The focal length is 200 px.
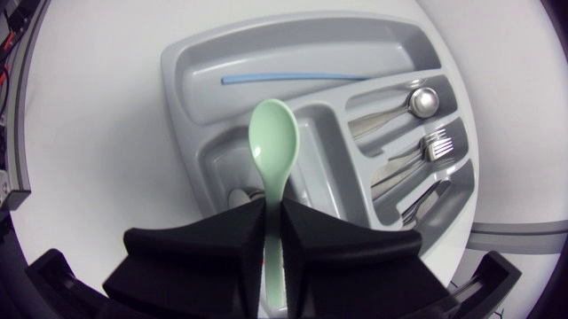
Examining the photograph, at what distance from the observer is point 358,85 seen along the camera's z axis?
157 millimetres

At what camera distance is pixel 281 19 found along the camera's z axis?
6.01 inches

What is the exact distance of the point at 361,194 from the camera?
0.148m

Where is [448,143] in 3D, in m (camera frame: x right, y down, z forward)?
(0.267, -0.008, 0.227)

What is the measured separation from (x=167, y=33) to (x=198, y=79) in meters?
0.075

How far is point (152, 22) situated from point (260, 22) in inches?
5.30

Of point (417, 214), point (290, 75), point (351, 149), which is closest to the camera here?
point (351, 149)

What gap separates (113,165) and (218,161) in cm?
10.4

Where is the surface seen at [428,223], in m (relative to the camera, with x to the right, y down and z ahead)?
(0.203, 0.099, 0.199)

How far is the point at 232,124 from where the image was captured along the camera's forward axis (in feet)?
0.451

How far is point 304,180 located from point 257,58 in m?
0.126

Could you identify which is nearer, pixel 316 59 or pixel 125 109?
pixel 125 109

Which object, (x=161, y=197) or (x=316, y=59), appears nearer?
(x=161, y=197)

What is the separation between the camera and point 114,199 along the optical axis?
0.447ft

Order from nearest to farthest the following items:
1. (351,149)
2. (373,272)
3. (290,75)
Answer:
1. (373,272)
2. (351,149)
3. (290,75)

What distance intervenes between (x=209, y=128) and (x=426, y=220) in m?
0.284

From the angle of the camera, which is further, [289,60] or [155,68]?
[289,60]

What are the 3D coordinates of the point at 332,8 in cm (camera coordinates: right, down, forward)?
(8.2, -20.4, 23.2)

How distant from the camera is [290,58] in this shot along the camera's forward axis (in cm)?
19.7

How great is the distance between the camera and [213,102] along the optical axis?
0.564ft

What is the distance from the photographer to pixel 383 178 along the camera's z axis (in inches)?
8.05

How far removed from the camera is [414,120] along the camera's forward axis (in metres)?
0.234

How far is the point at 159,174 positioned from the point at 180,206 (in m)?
0.033
